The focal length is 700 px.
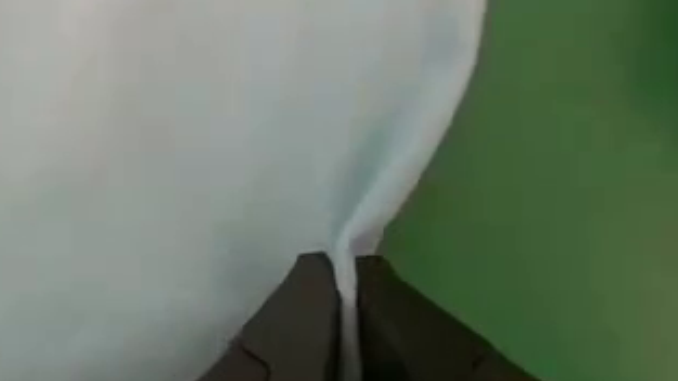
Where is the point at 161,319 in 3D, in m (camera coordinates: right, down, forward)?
(-0.028, 0.020, 0.107)

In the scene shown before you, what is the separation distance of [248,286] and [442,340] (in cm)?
4.0

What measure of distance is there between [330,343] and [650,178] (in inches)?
2.86

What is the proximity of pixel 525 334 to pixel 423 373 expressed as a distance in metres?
0.051

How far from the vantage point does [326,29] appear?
118mm

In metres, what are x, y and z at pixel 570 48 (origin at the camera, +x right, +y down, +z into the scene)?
(0.039, -0.024, 0.125)

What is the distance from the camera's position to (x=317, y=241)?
113 millimetres

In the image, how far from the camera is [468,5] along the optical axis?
0.123m

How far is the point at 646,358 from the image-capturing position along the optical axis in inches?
4.70

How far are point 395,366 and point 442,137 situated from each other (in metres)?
0.053

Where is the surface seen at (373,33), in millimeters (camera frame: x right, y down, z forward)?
(6, -27, 119)

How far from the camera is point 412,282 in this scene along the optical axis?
11.5 cm

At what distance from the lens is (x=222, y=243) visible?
0.362 feet

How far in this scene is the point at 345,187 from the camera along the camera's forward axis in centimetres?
11.5

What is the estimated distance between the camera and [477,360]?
74mm

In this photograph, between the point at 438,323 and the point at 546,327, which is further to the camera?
the point at 546,327

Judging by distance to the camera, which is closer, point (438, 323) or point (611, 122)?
point (438, 323)

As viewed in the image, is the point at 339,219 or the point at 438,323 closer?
the point at 438,323

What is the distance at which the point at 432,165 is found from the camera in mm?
118

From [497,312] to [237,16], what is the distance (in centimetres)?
6.4

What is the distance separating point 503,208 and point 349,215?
26mm
